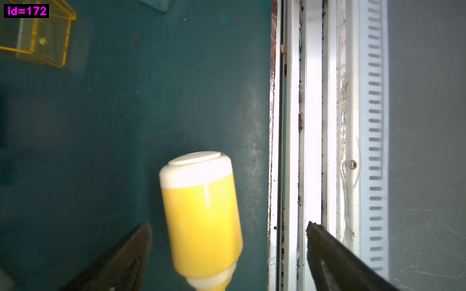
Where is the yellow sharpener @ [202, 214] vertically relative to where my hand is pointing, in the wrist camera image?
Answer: up: 1.2 cm
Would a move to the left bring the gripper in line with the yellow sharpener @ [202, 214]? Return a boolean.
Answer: true
